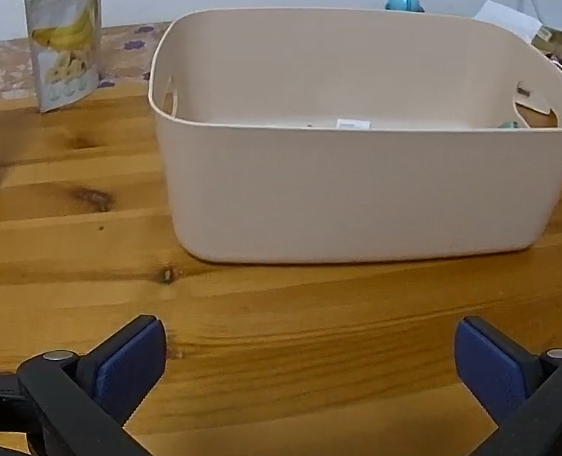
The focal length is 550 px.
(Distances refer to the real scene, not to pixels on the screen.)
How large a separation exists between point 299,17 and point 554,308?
0.312 meters

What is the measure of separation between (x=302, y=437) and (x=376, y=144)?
0.538 ft

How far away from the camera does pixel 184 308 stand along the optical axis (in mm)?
349

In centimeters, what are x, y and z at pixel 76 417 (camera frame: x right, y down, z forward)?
(-3.2, 3.0, 7.9)

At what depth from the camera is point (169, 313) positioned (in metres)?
0.346

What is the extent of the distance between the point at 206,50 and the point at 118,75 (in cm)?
19.7

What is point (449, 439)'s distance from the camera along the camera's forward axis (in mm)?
280

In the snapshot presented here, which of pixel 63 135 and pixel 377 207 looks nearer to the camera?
pixel 377 207

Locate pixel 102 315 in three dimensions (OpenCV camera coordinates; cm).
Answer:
(-11.5, 5.7, 34.1)

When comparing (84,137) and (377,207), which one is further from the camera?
(84,137)

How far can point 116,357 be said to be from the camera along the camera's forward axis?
0.375 feet

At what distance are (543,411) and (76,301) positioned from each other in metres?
0.324

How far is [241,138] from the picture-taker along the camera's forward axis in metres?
0.294

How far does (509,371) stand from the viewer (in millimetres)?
108

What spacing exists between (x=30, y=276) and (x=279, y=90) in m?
0.268

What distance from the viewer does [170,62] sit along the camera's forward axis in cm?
40.2

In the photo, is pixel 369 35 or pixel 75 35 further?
pixel 75 35

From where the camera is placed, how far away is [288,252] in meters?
0.361

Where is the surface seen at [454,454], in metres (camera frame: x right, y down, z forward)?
(0.092, 0.124, 0.272)

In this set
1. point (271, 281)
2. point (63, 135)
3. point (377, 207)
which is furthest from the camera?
point (63, 135)

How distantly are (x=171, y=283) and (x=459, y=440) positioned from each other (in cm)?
20.7

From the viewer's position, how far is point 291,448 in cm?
27.6

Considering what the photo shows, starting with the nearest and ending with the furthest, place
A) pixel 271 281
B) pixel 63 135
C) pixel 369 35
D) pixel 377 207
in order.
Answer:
1. pixel 377 207
2. pixel 271 281
3. pixel 369 35
4. pixel 63 135
